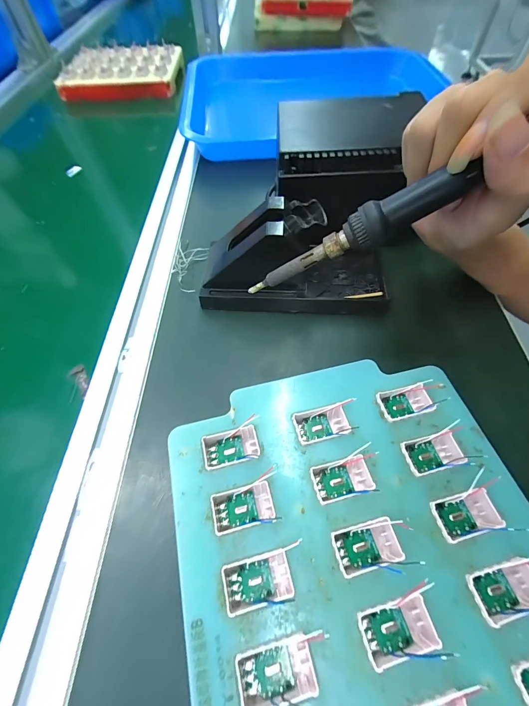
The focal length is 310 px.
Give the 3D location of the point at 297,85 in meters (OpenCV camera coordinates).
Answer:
(0.059, -0.481, 0.558)

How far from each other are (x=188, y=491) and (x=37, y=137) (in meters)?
0.92

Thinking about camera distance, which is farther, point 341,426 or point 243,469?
point 341,426

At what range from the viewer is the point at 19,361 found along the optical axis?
1.12 meters

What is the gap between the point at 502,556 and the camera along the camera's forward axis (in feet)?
0.49

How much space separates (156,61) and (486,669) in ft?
2.74

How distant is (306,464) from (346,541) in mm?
42

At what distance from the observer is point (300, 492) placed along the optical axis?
16.5cm

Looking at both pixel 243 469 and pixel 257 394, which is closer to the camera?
pixel 243 469

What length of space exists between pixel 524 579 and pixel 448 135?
21.3 centimetres

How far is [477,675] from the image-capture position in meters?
0.13

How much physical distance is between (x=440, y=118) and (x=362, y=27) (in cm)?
136.6

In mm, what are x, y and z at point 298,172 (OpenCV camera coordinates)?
(28, -149, 254)

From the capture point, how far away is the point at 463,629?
0.444 ft

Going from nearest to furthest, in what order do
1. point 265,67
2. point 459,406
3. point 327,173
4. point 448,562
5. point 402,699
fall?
point 402,699 < point 448,562 < point 459,406 < point 327,173 < point 265,67

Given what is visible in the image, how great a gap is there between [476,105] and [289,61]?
0.56 metres

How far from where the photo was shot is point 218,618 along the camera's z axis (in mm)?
137

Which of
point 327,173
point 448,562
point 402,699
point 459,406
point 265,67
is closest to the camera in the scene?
point 402,699

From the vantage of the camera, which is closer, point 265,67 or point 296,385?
point 296,385

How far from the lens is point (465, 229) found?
168 millimetres

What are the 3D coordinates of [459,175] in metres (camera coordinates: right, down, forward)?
(0.087, -0.079, 0.139)

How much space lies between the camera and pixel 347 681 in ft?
0.41

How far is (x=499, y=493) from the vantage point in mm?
163
